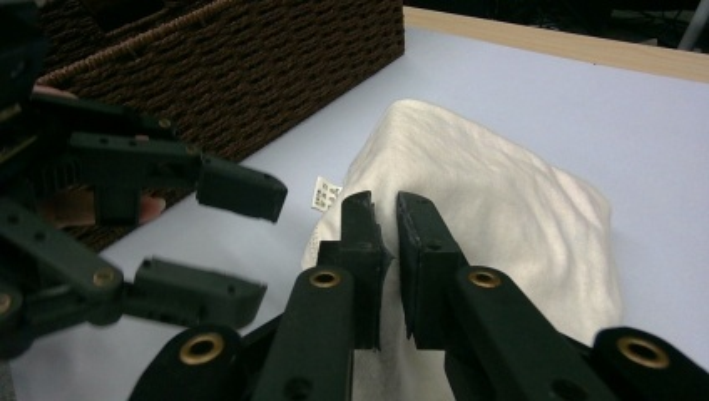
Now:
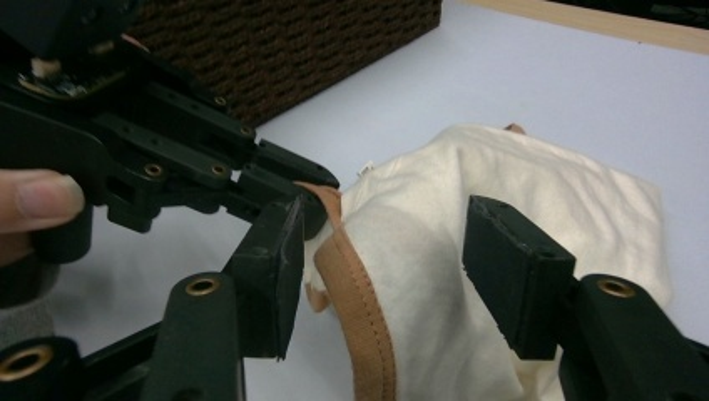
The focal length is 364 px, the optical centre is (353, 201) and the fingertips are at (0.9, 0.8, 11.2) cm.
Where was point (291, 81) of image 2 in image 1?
[258, 122]
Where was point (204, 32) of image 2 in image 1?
[165, 85]
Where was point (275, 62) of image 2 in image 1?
[240, 106]
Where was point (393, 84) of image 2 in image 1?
[361, 117]
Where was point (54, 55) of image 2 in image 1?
out of view
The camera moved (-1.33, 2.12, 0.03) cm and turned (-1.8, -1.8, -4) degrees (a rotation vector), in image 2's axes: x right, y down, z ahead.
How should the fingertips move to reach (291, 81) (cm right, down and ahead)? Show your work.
In image 1: (258, 122)
Lens distortion: small
Corrected for the turn = (258, 122) rotated by (1.8, 1.8, 4) degrees = (276, 105)
Shift in y = 105 - 81 = 24 px
Pixels from centre = 105 - 201 = -96 px
Depth = (focal length * move down - pixels from centre * move ahead) / shift = (364 * 2.12 - (-96) * 0.03) / 24 = (771.68 - (-2.88)) / 24 = 774.56 / 24 = 32.3 cm
Right of the camera = (x - centre x) * depth / focal length = (291 - 353) * 32.3 / 364 = -5.5 cm
Down from the camera = (y - centre y) * depth / focal length = (81 - 201) * 32.3 / 364 = -10.6 cm
From the fingertips = (right, down, depth) - fingertips = (-5.5, -10.6, 32.3) - (0.9, 0.8, 11.2) = (-6.4, -11.4, 21.1) cm
Would closing now pinch that exact spot? no
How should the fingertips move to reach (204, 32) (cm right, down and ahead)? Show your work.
In image 1: (165, 85)
Lens distortion: small
Corrected for the turn = (165, 85) rotated by (1.8, 1.8, 4) degrees = (186, 62)
Shift in y = 62 - 32 = 30 px
Pixels from centre = 62 - 201 = -139 px
Depth = (focal length * move down - pixels from centre * move ahead) / shift = (364 * 2.12 - (-139) * 0.03) / 30 = (771.68 - (-4.17)) / 30 = 775.85 / 30 = 25.9 cm
Right of the camera = (x - centre x) * depth / focal length = (204 - 353) * 25.9 / 364 = -10.6 cm
Down from the camera = (y - centre y) * depth / focal length = (32 - 201) * 25.9 / 364 = -12.0 cm
From the fingertips = (right, down, depth) - fingertips = (-10.6, -12.0, 25.9) - (0.9, 0.8, 11.2) = (-11.5, -12.8, 14.7) cm
Would closing now pinch that exact spot? no
